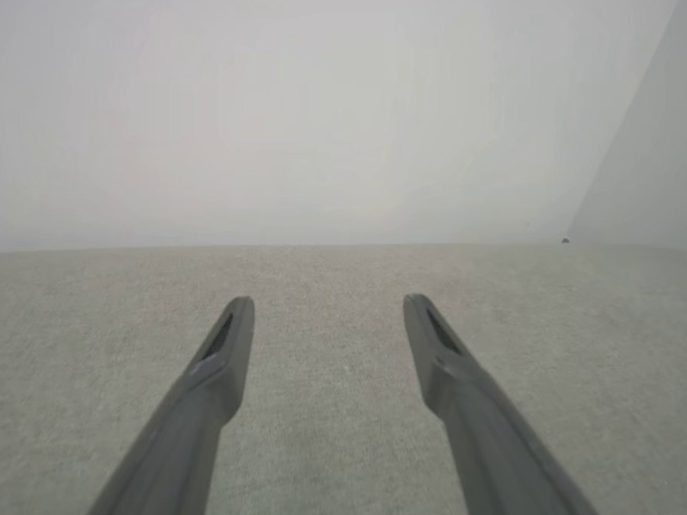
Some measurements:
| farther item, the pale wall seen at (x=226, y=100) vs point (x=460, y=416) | The pale wall seen at (x=226, y=100) |
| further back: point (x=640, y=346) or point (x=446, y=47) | Point (x=446, y=47) |
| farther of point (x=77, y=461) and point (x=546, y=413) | Point (x=546, y=413) |
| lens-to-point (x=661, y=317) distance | 13.0 inches |
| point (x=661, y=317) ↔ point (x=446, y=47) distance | 15.0 inches |
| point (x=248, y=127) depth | 17.6 inches |
